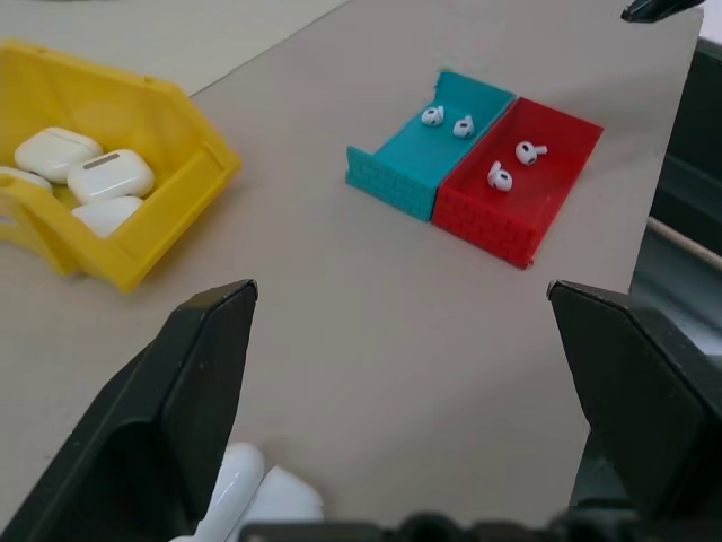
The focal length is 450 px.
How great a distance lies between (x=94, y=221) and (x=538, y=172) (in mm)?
314

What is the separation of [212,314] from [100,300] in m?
0.21

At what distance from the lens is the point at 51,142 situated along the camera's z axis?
300 millimetres

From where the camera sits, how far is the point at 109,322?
0.24 meters

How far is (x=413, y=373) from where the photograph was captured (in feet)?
0.77

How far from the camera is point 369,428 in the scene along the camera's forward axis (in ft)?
0.71

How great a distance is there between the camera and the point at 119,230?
0.23 m

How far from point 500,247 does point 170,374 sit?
253mm

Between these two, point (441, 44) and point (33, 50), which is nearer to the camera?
point (33, 50)

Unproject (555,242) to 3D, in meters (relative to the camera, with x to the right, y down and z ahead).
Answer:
(0.131, -0.021, 0.303)

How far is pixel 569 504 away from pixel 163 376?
7.94 inches

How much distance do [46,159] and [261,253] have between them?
0.528 ft

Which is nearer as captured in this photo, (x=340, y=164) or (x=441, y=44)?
(x=340, y=164)

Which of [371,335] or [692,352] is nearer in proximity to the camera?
[692,352]

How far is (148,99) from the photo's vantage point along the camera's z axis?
0.27 meters

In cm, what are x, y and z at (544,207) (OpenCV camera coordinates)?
(13.1, -4.7, 32.3)

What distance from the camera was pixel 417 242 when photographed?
296 mm

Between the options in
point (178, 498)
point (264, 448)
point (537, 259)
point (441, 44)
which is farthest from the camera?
point (441, 44)

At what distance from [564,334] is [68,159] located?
0.32 metres

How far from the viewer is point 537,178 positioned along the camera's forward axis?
34.4 centimetres

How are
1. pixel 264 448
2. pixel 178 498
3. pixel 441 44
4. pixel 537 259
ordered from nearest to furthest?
pixel 178 498, pixel 264 448, pixel 537 259, pixel 441 44

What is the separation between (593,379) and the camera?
84 millimetres

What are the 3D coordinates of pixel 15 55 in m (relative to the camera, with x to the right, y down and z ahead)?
(-0.228, -0.141, 0.285)
